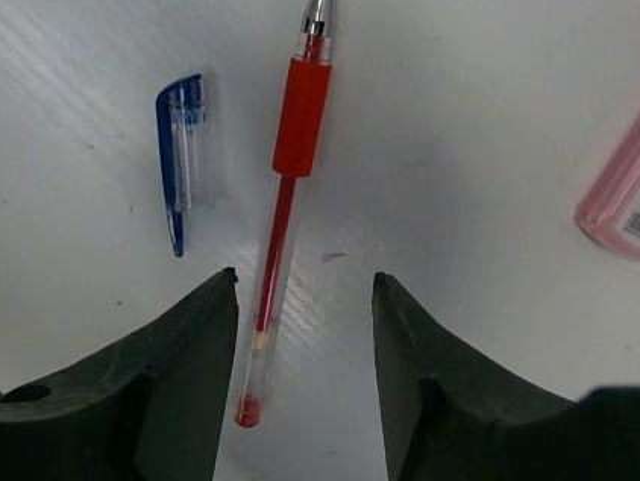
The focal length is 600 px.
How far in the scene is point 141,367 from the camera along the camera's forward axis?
3.44 inches

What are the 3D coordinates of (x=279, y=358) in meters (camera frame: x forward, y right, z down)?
(0.186, -0.012, 0.036)

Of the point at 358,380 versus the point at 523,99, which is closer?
the point at 523,99

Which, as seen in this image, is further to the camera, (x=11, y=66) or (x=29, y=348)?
(x=29, y=348)

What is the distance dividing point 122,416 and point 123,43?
10.6 cm

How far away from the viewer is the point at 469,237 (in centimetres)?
17.1

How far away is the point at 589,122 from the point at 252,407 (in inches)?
5.16

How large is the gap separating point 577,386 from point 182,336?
144mm

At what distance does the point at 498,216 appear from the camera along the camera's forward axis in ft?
0.552

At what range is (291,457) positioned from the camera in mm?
202

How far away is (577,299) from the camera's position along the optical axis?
0.591 ft

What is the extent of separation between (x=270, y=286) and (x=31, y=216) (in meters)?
0.069

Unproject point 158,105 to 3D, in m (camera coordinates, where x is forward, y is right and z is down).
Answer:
(0.150, -0.041, -0.034)

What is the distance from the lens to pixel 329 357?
0.611 ft

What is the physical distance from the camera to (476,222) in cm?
16.9

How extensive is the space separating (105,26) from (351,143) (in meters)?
0.068

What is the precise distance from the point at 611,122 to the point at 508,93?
0.030 m

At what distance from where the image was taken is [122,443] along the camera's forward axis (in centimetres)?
7.1

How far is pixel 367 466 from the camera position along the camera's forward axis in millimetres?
205

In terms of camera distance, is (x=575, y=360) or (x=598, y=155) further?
(x=575, y=360)

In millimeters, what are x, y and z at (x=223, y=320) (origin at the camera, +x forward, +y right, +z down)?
(134, -21, 18)
